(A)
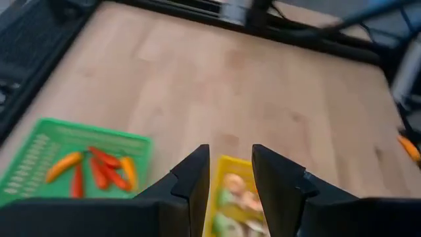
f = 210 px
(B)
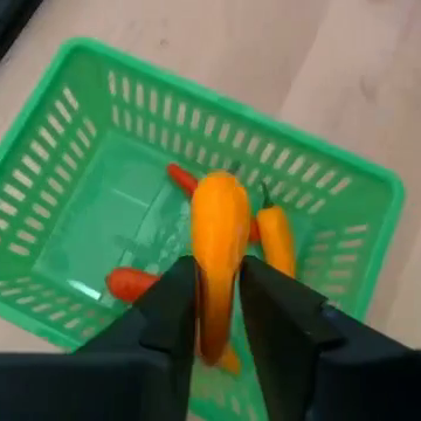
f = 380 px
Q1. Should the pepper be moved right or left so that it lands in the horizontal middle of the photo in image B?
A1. left

